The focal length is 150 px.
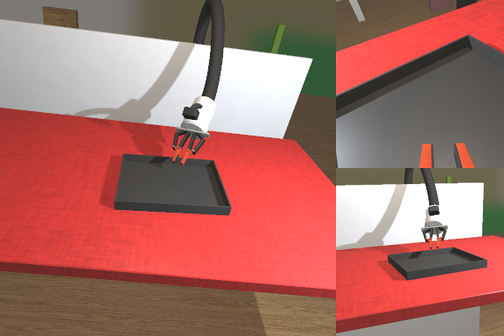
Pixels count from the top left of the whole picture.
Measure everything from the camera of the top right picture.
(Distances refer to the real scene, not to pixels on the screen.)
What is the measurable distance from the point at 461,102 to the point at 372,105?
0.121 m

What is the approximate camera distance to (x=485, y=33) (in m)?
0.290

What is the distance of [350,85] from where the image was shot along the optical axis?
0.815 feet

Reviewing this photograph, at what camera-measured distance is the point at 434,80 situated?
0.724 feet

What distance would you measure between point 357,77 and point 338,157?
5.19 inches

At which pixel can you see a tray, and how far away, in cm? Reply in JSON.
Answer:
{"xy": [435, 112], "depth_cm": 18.3}

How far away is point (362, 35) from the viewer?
2.214m

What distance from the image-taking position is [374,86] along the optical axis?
8.61 inches

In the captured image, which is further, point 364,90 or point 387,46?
point 387,46

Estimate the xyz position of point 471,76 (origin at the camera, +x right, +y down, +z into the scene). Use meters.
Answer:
(0.076, -0.011, 0.214)

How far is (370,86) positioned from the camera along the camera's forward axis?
214mm

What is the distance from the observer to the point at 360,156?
0.162 meters

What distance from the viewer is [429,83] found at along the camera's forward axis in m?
0.218

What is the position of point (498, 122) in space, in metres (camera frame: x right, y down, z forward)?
(0.088, 0.043, 0.160)

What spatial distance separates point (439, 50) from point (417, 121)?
4.73 inches

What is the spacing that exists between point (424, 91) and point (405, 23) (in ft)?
7.494
